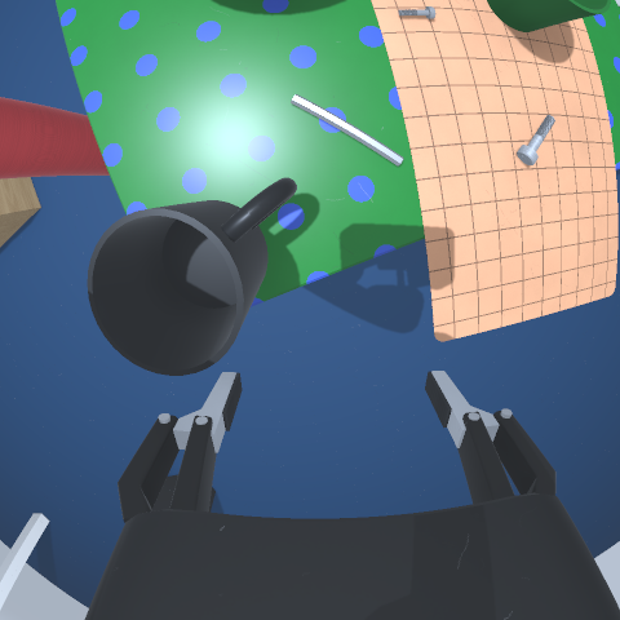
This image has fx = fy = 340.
Query: What's the distance from my viewpoint to the bolt @ x=419, y=12? No need to be exact.
Result: About 153 mm
Query: how far till the fingertips are even with the mug @ x=181, y=279
No need to be exact.
Result: About 84 mm
Query: Distance of the driver bit @ x=346, y=128 from the gripper fingertips? No need to be exact.
Result: About 150 mm
Query: Where's the surface at x=282, y=58 relative to you, gripper frame, all three ways? No need to be exact.
Result: Left: 30 mm, up: 173 mm and forward: 93 mm
Query: What's the distance from the claw tips to the bolt @ x=535, y=141? No need to be exact.
Result: About 215 mm
Query: Looking at this photo, what's the depth of the surface at x=182, y=344? No need to be exact.
Result: About 174 mm
Query: To center the surface at x=610, y=107 on the gripper's axis, what sideways and vertical motion is required? No need to be exact.
Result: Right: 252 mm and up: 189 mm
